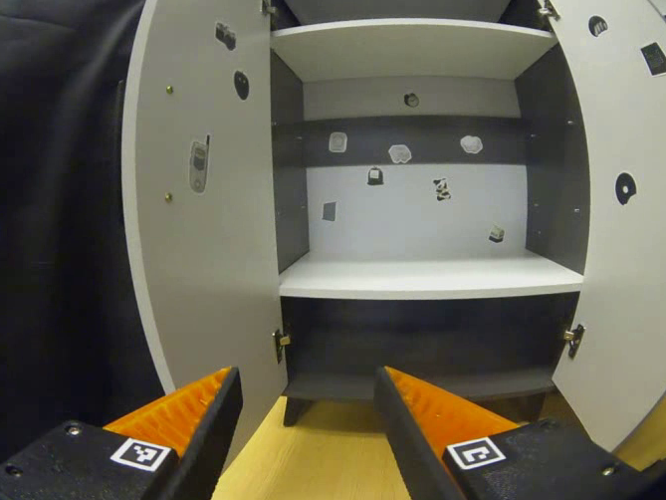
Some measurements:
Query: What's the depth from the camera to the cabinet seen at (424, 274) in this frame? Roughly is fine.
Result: 0.50 meters.
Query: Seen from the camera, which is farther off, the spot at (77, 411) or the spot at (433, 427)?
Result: The spot at (77, 411).
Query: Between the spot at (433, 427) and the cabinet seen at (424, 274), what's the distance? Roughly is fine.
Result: 0.42 meters.
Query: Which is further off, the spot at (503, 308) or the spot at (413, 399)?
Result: The spot at (503, 308).
